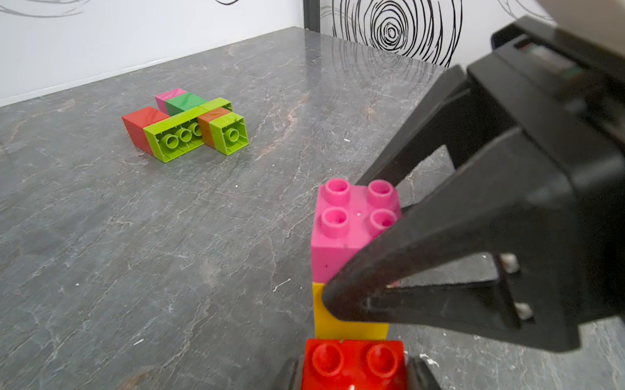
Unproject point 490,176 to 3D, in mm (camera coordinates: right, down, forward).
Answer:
(41, -4, 64)

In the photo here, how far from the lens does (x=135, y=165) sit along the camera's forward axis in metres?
0.341

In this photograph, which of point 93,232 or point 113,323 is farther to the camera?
point 93,232

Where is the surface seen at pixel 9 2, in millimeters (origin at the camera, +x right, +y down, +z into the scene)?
(-356, -215, 429)

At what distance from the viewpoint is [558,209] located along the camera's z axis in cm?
5.2

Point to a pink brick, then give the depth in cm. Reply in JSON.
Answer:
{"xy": [352, 222], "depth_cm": 10.3}

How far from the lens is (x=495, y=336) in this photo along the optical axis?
8.7 centimetres

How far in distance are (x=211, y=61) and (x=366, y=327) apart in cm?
56.7

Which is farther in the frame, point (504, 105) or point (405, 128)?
point (405, 128)

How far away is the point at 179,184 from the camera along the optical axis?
0.316m

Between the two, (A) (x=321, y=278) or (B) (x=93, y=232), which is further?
(B) (x=93, y=232)

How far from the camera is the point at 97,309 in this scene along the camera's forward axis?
0.218 metres

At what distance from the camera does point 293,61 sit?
22.95 inches

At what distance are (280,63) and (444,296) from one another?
21.56 inches

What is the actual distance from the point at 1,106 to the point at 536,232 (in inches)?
23.23

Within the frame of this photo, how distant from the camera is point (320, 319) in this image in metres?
0.118

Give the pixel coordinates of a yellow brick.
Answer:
(351, 331)

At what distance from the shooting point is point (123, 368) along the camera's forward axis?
0.616ft

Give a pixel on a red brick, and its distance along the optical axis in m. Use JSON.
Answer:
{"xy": [352, 389], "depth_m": 0.083}

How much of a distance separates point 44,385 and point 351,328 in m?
0.184
